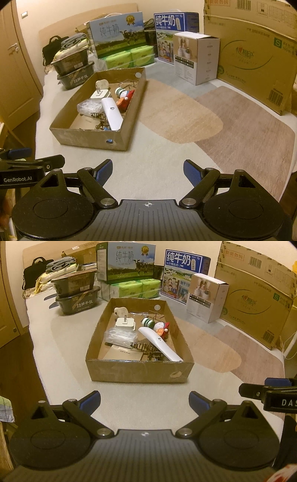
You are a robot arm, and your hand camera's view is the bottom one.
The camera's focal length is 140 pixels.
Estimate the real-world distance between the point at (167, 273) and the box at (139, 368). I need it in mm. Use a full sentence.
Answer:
The box at (139, 368) lies at a distance from the point at (167, 273) of about 622 millimeters.
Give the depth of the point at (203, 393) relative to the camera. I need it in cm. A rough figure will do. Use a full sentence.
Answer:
The camera is separated from the point at (203, 393) by 28 centimeters.
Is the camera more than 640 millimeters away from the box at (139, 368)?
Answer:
No.
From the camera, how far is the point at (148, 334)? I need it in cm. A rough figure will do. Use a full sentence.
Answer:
The camera is separated from the point at (148, 334) by 35 centimeters.
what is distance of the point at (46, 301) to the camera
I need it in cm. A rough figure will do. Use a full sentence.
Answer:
The distance from the camera to the point at (46, 301) is 64 centimeters.
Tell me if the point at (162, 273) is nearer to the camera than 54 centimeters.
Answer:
No.
